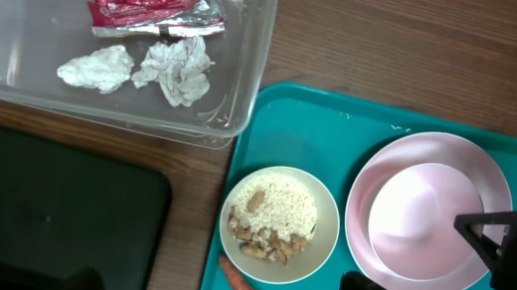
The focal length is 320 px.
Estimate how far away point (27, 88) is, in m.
0.348
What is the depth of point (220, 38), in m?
0.345
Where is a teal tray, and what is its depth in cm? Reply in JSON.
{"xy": [317, 130], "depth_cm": 36.0}
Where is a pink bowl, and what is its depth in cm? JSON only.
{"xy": [422, 148], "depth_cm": 35.3}
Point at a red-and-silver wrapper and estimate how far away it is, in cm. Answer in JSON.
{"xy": [174, 13], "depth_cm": 30.7}
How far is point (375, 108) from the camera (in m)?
0.350
